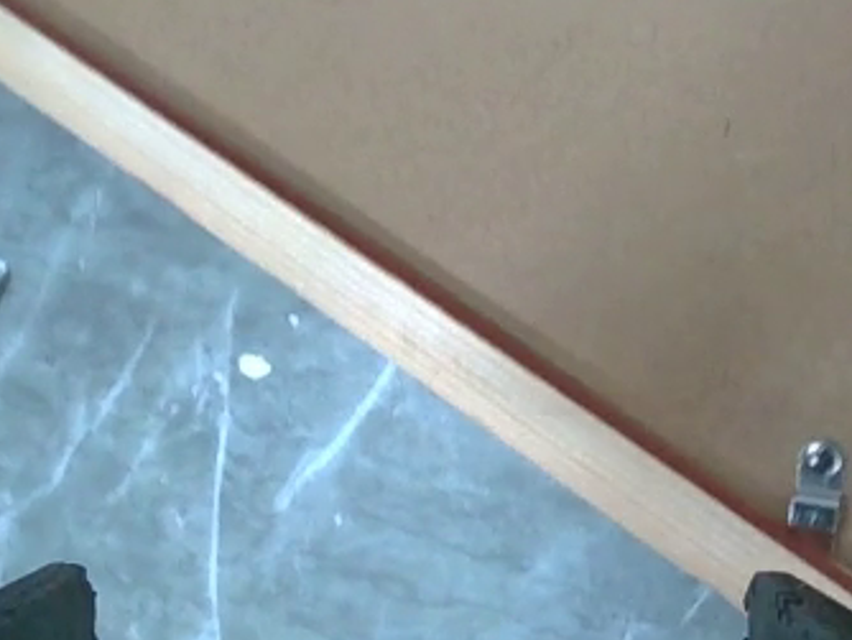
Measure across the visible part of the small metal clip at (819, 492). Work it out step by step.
Actual size ≈ 1.6 cm
Endpoints: (811, 535), (829, 442)
Apparent size = √((829 - 811)² + (535 - 442)²) = 95 px
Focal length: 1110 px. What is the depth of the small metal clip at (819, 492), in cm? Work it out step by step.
Depth = focal length · actual size / apparent size = 1110 · 1.6 / 95 = 18.7 cm
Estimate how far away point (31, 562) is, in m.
0.291
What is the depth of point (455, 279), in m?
0.204
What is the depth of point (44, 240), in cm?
25.9
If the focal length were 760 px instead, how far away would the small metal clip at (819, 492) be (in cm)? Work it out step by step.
Depth = focal length · actual size / apparent size = 760 · 1.6 / 95 = 12.8 cm
